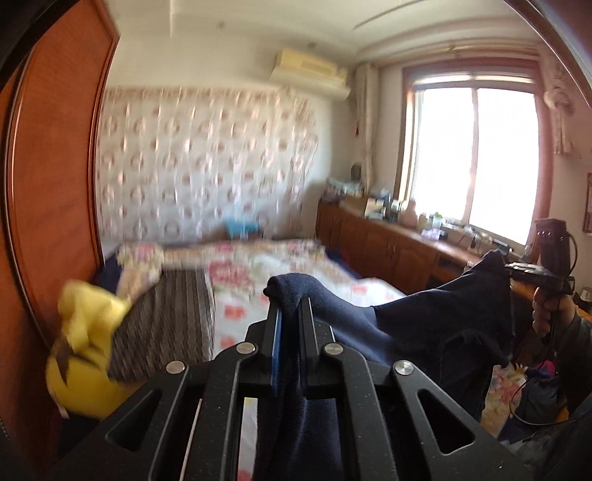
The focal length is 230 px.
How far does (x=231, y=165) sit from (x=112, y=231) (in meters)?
1.293

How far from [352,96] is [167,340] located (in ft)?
8.996

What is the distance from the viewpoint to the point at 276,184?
218.3cm

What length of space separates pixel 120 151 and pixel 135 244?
949mm

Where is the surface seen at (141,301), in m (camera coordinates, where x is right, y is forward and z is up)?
(-0.295, 0.378, -0.104)

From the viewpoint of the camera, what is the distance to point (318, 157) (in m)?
2.283

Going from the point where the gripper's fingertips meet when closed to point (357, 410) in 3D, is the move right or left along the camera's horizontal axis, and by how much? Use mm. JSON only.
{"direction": "right", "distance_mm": 17}

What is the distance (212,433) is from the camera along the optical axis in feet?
0.128

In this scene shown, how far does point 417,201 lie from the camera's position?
179.7cm

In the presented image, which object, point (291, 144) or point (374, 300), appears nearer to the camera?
point (374, 300)

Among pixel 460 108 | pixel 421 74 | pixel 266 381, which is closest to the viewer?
pixel 266 381

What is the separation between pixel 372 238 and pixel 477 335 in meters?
1.734

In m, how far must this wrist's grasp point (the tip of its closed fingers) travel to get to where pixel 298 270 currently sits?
1.186

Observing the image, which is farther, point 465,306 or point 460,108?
point 460,108

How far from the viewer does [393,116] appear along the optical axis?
1.818 meters

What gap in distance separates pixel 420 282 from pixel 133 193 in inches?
95.06

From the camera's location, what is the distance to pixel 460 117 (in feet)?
4.161

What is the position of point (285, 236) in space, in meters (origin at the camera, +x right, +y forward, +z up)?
(-0.056, 2.418, 0.125)

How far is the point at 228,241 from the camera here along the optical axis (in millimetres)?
2145

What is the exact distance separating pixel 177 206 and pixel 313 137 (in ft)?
4.916

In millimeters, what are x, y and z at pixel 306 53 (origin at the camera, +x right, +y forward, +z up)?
(166, 1704, 2002)

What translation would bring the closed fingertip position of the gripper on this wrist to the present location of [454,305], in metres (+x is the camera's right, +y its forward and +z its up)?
(0.154, 0.040, -0.019)

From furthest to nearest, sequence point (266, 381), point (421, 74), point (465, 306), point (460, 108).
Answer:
point (421, 74) → point (460, 108) → point (465, 306) → point (266, 381)

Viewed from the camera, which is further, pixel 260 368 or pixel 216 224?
pixel 216 224

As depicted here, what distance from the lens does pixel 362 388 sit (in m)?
0.053

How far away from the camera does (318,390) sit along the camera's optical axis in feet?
0.201

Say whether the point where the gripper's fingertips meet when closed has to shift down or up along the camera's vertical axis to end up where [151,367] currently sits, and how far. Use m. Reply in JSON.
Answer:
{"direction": "down", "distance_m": 0.141}
